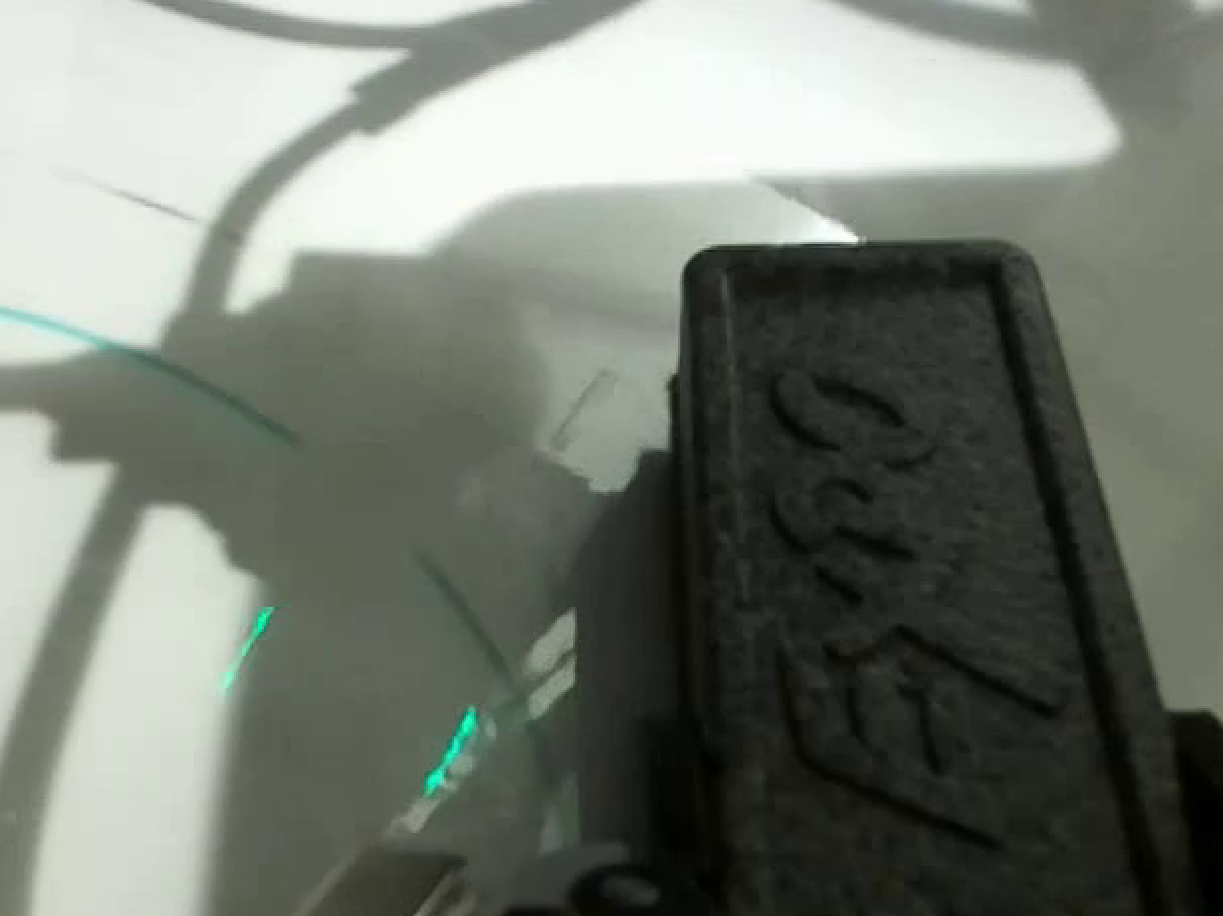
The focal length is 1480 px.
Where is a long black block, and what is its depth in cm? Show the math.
Position in the image: (909, 535)
Edges: (690, 707), (1141, 624)
Size in the image = sqrt((1141 - 690)**2 + (707 - 624)**2) = 459 px
Actual size ~ 5.1 cm
Depth = focal length * actual size / size in the image = 1480 * 5.1 / 459 = 16.4 cm
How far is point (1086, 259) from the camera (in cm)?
32.6
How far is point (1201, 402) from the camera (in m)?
0.30
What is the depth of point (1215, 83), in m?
0.42
